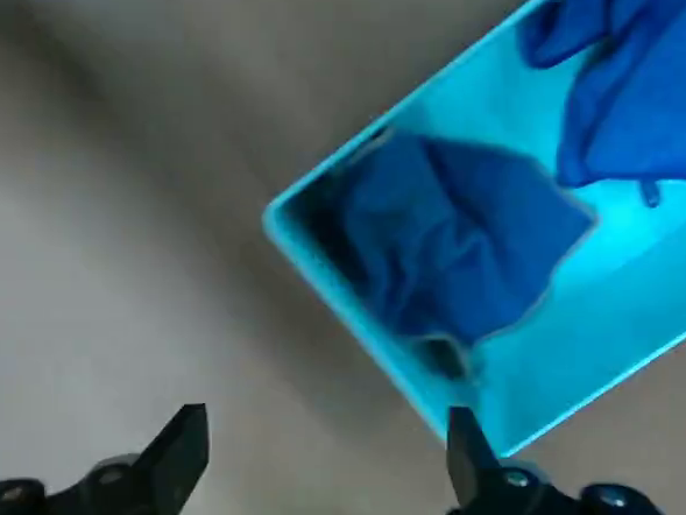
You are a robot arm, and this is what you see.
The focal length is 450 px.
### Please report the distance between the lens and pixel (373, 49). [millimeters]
339 millimeters.

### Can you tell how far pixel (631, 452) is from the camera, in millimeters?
431 millimeters.

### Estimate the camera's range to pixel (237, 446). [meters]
0.411 meters.

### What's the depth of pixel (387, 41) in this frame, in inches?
13.3 inches.

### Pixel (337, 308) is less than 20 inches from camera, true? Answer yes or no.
Yes.

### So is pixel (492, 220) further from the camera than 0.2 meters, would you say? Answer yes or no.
Yes.

